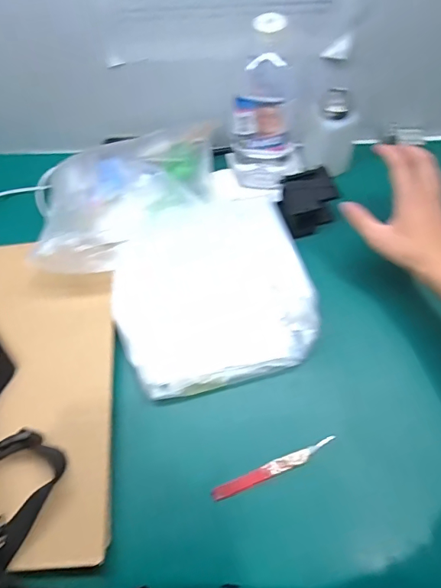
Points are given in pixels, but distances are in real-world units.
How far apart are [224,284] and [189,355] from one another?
108mm

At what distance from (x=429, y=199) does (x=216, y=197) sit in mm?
277

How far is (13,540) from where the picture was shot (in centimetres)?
43.5

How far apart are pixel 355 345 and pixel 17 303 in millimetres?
429

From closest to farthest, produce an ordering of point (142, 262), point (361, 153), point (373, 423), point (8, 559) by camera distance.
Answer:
point (8, 559), point (373, 423), point (142, 262), point (361, 153)

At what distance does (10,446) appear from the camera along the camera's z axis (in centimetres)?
44.7

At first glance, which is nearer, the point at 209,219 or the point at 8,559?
the point at 8,559

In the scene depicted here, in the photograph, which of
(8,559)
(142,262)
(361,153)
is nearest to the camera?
(8,559)

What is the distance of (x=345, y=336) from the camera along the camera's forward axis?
1.791 feet

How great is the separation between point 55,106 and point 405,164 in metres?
0.482

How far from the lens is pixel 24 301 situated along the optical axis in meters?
0.549

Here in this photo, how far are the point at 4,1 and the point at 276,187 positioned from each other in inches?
16.19

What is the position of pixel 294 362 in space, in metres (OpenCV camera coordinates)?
(0.088, 0.081, 0.515)

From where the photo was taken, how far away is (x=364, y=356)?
21.04 inches

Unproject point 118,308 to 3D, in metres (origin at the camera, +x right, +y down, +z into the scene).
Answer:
(-0.127, 0.018, 0.538)

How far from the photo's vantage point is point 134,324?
53.3 centimetres

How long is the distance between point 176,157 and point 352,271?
28.9 centimetres

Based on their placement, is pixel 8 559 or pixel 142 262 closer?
pixel 8 559

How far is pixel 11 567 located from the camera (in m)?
0.420

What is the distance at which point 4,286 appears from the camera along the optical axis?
21.88 inches

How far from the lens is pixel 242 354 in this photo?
21.02 inches

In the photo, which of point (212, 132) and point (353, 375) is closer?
point (353, 375)

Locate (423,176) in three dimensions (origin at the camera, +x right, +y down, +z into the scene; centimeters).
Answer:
(22.6, -13.1, 49.1)
